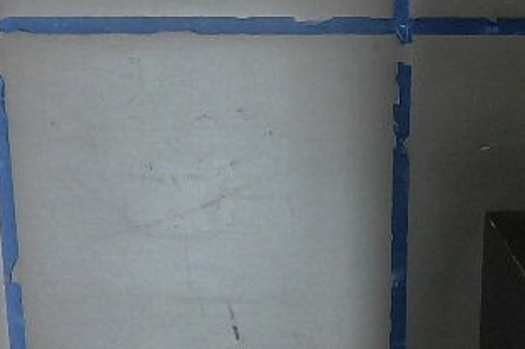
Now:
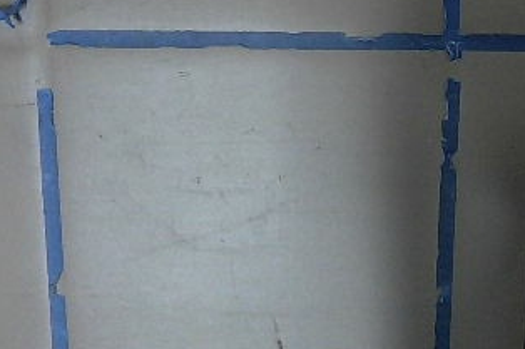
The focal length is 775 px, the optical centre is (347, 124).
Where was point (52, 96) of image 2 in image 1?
[3, 83]
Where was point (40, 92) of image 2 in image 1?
out of view
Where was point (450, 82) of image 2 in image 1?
[401, 66]
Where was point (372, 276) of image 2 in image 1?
[326, 261]
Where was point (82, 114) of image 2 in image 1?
[33, 101]
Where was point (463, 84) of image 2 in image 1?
[414, 68]
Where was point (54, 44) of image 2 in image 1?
[4, 30]
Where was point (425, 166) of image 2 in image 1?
[377, 150]
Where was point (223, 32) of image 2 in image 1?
[171, 18]
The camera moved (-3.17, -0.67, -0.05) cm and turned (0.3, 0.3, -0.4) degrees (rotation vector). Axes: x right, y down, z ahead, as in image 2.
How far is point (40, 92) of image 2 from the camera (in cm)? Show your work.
Match in image 1: out of view, so can't triangulate
Depth ~ 45.6 cm
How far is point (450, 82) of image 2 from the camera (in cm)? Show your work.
Match in image 1: (401, 66)
Lens distortion: small
With the camera's turn undone = (401, 66) rotated by (-0.3, -0.3, 0.4) degrees = (397, 70)
Shift in x = 397 - 450 = -53 px
Pixels from centre = 397 - 347 = 50 px
Depth = (focal length * move right - pixels from centre * move ahead) / shift = (775 * (-3.17) - 50 * (-0.05)) / (-53) = (-2456.75 - (-2.5)) / (-53) = -2454.25 / (-53) = 46.3 cm
